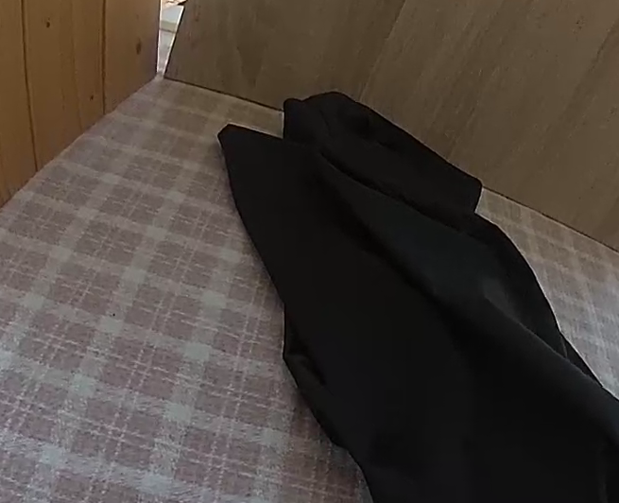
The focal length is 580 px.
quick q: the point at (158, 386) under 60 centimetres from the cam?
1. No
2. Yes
2

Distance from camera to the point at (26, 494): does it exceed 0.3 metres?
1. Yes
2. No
2

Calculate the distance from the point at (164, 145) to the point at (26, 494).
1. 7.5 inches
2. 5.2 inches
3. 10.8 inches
3

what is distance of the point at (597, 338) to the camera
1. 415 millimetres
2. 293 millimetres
1

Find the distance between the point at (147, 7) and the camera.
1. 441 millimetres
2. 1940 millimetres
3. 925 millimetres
1

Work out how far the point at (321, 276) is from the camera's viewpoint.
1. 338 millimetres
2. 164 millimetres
1

